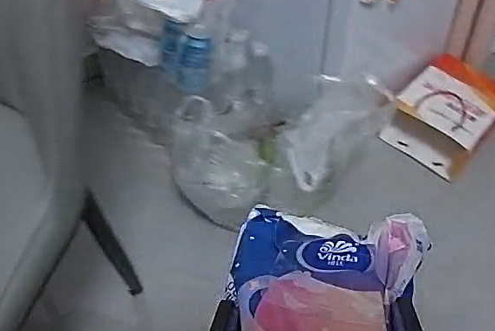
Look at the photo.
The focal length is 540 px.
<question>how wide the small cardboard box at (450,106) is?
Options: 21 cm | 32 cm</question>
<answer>21 cm</answer>
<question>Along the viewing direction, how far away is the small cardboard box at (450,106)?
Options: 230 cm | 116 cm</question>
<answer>116 cm</answer>
